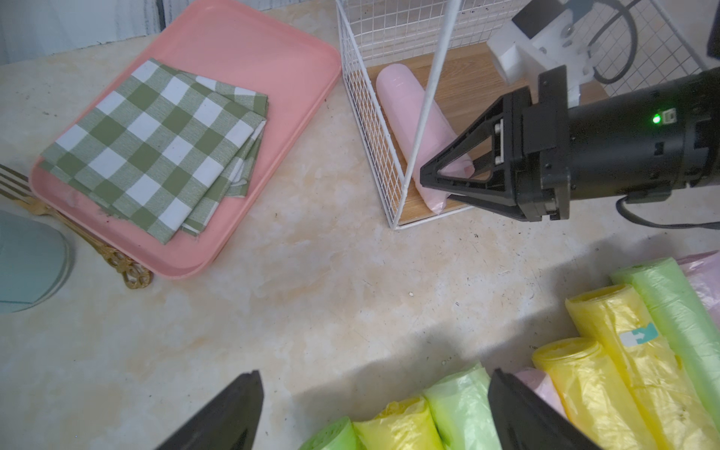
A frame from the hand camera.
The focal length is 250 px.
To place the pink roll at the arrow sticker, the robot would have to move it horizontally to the right in the image.
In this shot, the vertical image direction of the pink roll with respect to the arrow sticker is up.
